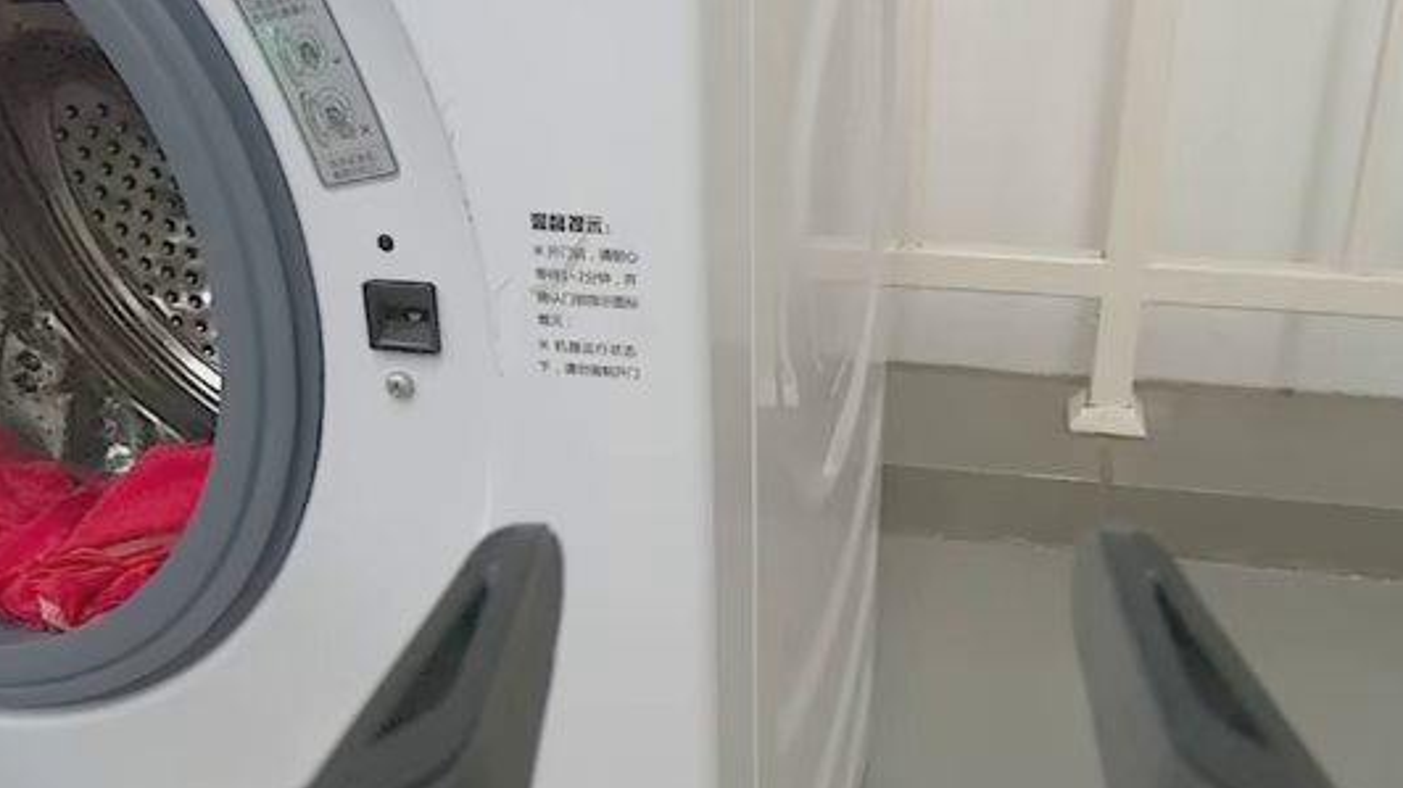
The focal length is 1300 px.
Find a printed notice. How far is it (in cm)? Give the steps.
Pixel: (584, 285)
Opposite edges: (585, 212), (585, 380)
Size in pixels = 380 - 212 = 168 px
Physical size ~ 4.5 cm
Distance from the camera = focal length * physical size / size in pixels = 1300 * 4.5 / 168 = 34.8 cm
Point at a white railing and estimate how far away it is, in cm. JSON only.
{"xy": [1124, 280], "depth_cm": 120.7}
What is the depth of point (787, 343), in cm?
44.4
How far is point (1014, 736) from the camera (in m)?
0.937
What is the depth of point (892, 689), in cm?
99.3
